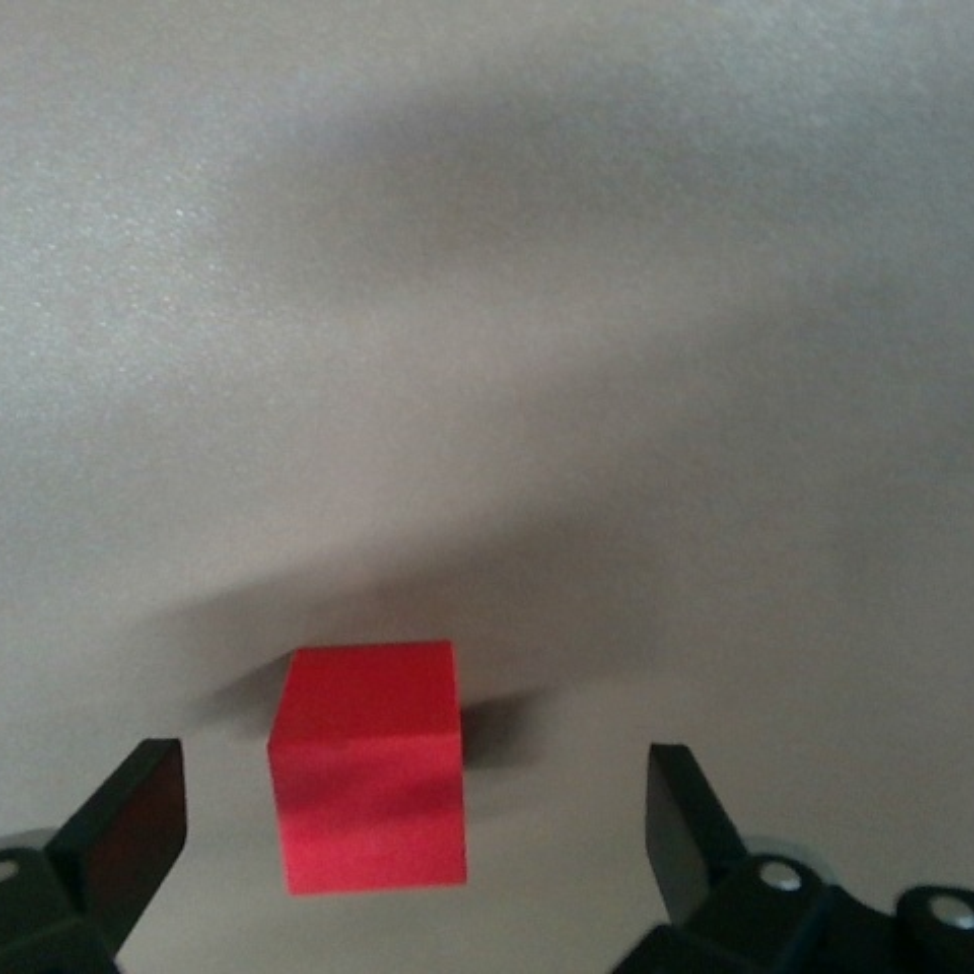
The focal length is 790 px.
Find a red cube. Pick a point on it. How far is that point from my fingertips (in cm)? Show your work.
Where the fingertips would meet: pixel (417, 792), depth: about 16.4 cm
Red cube: pixel (364, 749), depth: about 13.8 cm
Forward = object depth - fingertip depth = 13.8 - 16.4 = -2.6 cm
Right of the fingertips: about -0.8 cm
Down from the fingertips: about -1.8 cm
Total distance = sqrt(forward^2 + right^2 + down^2) = sqrt((-2.6)^2 + (-0.8)^2 + (-1.8)^2) = 3.3 cm
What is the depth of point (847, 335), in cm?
14.6
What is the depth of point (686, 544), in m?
0.157
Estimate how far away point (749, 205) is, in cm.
13.8
